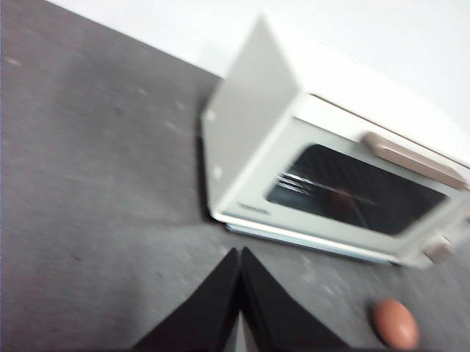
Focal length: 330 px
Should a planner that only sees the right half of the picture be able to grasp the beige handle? yes
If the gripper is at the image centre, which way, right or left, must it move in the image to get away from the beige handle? left
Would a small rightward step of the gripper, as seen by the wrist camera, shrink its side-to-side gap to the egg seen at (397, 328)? yes
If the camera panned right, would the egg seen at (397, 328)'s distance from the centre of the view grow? no
